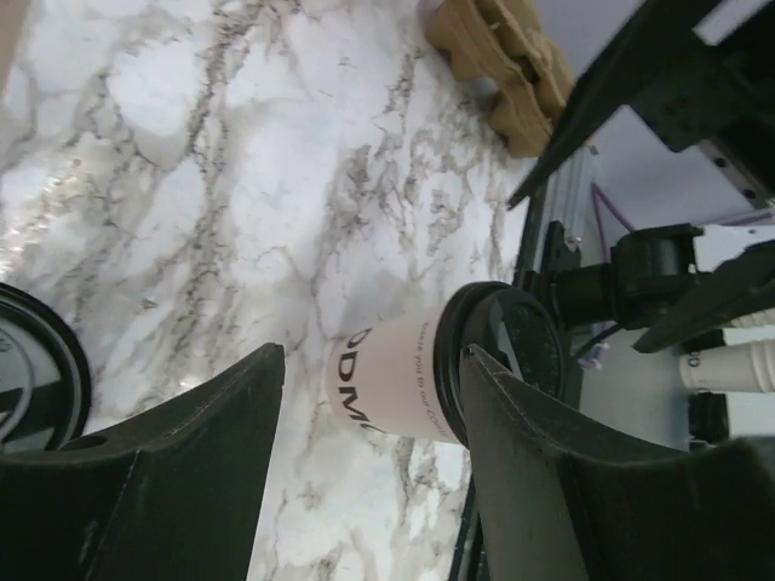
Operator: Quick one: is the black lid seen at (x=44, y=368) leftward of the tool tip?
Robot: yes
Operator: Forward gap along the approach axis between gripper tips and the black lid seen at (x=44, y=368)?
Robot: around 2.0 centimeters
